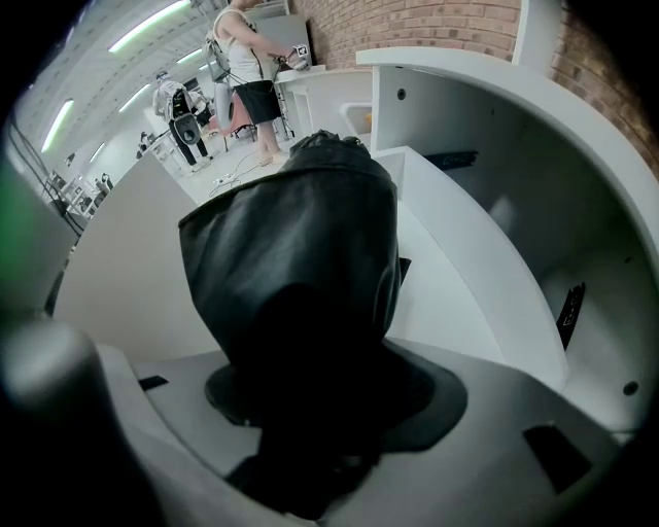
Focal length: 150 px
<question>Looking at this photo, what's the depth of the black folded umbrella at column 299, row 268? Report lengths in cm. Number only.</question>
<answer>7.5</answer>
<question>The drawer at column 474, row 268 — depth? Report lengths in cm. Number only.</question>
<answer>14.3</answer>
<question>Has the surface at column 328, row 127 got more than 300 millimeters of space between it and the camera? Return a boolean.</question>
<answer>True</answer>
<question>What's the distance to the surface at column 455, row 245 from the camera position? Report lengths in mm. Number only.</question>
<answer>162</answer>
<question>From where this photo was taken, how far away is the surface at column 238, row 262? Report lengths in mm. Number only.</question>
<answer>73</answer>
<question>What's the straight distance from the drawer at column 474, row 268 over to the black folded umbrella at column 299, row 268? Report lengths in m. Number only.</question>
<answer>0.189</answer>
